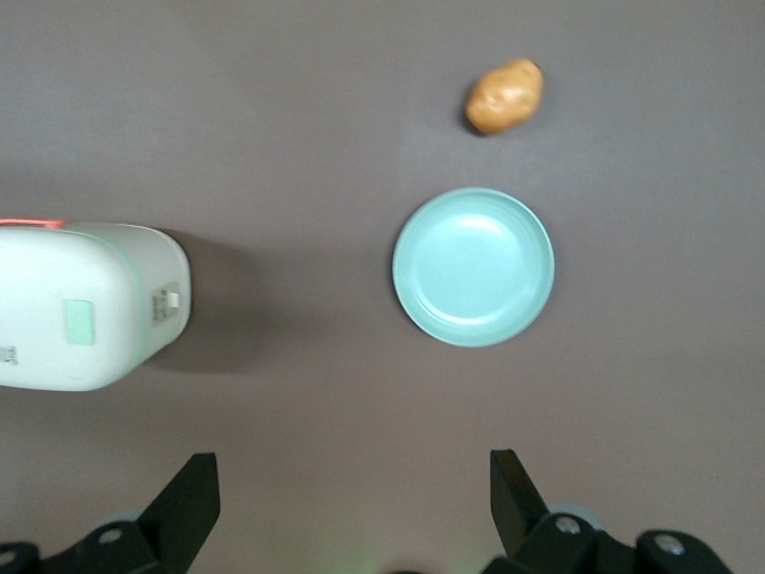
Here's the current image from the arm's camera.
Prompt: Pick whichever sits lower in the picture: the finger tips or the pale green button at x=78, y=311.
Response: The finger tips

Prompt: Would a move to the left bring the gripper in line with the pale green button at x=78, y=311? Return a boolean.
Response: True

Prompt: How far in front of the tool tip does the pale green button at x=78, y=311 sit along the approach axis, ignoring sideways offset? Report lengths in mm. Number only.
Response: 278

